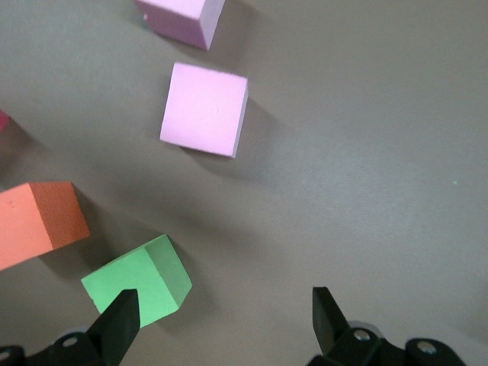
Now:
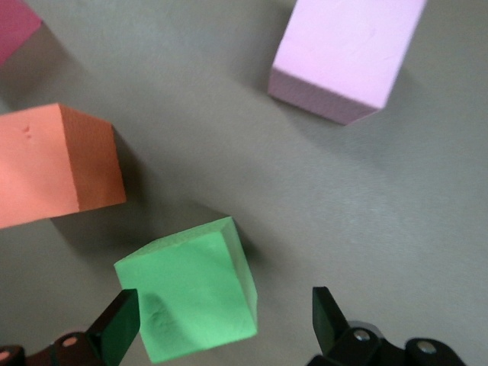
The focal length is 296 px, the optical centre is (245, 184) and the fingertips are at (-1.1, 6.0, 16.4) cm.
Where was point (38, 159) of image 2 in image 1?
[20, 220]
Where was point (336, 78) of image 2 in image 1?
[200, 141]
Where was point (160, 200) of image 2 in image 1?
[114, 229]
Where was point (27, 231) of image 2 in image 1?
[21, 267]
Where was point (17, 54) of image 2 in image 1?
out of view
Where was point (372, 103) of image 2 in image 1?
[225, 152]
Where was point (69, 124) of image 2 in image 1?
[37, 194]
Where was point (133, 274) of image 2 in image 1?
[94, 284]
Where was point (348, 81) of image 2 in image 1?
[208, 141]
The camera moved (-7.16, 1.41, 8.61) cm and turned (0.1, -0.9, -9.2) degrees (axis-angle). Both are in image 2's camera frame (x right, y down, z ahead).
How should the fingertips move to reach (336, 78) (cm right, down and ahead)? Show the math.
Same point in image 1: (200, 141)
Lens distortion: small
With the camera's turn undone = (200, 141) rotated by (-0.1, 0.9, 9.2) degrees = (212, 135)
Disparity in x = 212 − 336 = -124 px
Pixels from centre = 212 − 245 = -33 px
Depth = (focal length × move right − pixels from centre × move ahead) ÷ disparity = (296 × (-7.16) − (-33) × 8.61) ÷ (-124) = (-2119.36 − (-284.13)) ÷ (-124) = -1835.23 ÷ (-124) = 14.8 cm
Right of the camera = (x − centre x) × depth ÷ focal length = (336 − 245) × 14.8 ÷ 296 = 4.5 cm
Down from the camera = (y − centre y) × depth ÷ focal length = (78 − 184) × 14.8 ÷ 296 = -5.3 cm
From the fingertips = (right, down, depth) − fingertips = (4.5, -5.3, 14.8) − (-1.1, 6.0, 16.4) = (5.6, -11.3, -1.6) cm
Between the fingers? no
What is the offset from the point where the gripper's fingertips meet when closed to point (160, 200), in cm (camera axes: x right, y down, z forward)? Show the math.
Same point in image 1: (114, 229)
Lens distortion: small
With the camera's turn undone = (114, 229) rotated by (-0.1, 0.9, 9.2) degrees = (114, 208)
Disparity in x = 114 − 160 = -46 px
Pixels from centre = 114 − 245 = -131 px
Depth = (focal length × move right − pixels from centre × move ahead) ÷ disparity = (296 × (-7.16) − (-131) × 8.61) ÷ (-46) = (-2119.36 − (-1127.91)) ÷ (-46) = -991.45 ÷ (-46) = 21.6 cm
Right of the camera = (x − centre x) × depth ÷ focal length = (160 − 245) × 21.6 ÷ 296 = -6.2 cm
Down from the camera = (y − centre y) × depth ÷ focal length = (200 − 184) × 21.6 ÷ 296 = 1.2 cm
From the fingertips = (right, down, depth) − fingertips = (-6.2, 1.2, 21.6) − (-1.1, 6.0, 16.4) = (-5.1, -4.8, 5.2) cm
Between the fingers? no
